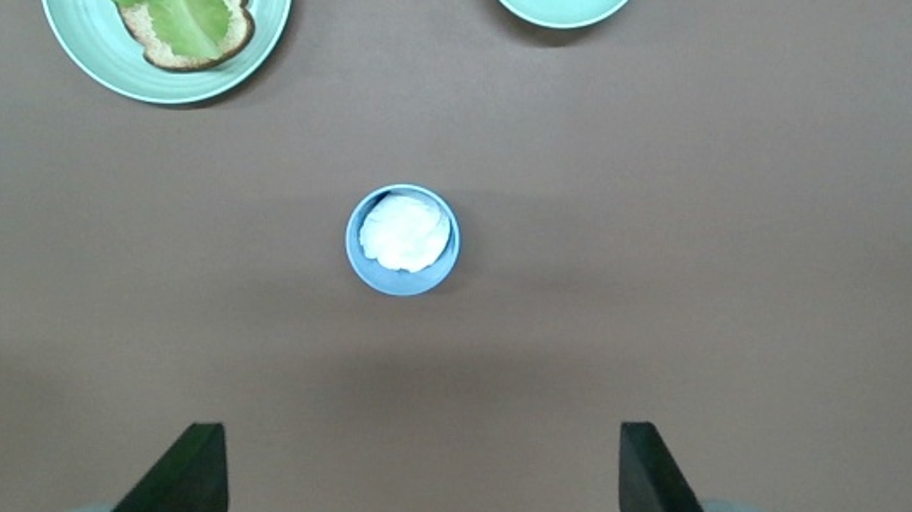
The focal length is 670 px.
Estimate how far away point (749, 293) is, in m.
0.579
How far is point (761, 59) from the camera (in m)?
0.564
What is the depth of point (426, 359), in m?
0.577
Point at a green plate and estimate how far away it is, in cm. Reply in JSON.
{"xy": [88, 26], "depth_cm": 53.8}
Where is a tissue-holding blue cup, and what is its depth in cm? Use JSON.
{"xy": [395, 281], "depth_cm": 54.4}
